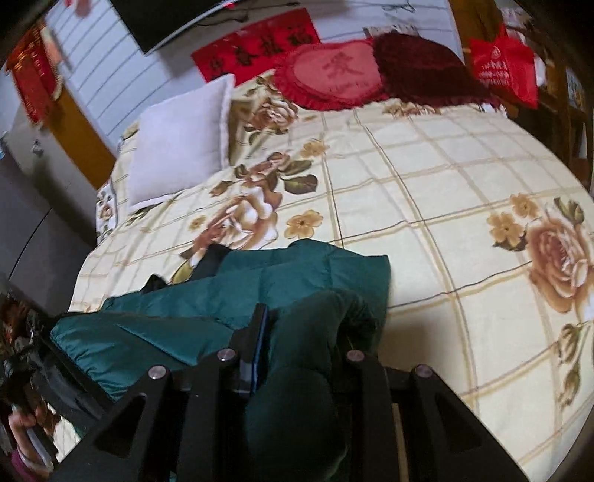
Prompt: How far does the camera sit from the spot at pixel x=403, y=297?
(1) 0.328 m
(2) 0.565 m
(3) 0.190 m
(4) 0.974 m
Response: (3) 0.190 m

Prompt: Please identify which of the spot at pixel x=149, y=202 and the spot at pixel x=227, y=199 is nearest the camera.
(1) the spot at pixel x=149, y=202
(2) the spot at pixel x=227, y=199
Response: (2) the spot at pixel x=227, y=199

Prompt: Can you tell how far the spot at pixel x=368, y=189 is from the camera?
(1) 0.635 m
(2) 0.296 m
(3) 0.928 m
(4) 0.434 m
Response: (2) 0.296 m

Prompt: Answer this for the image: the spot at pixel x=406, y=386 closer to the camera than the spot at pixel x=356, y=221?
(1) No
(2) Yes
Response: (2) Yes

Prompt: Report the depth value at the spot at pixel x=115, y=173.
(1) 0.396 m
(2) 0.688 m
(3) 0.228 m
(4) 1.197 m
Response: (2) 0.688 m

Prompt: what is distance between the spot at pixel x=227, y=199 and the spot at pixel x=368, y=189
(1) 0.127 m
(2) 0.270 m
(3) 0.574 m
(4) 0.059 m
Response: (2) 0.270 m

